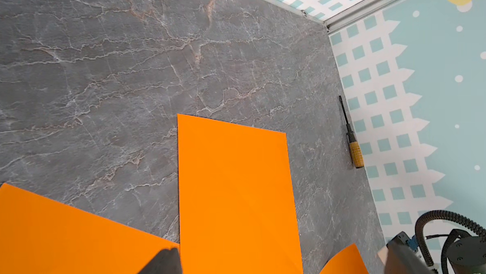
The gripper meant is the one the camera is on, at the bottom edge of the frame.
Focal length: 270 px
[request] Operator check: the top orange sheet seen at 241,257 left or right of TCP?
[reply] Left
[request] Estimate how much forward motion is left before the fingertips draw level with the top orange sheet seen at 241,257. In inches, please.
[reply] 5.4 in
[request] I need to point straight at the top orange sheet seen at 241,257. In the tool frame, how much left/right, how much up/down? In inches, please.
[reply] Left: 1.6 in / down: 7.1 in
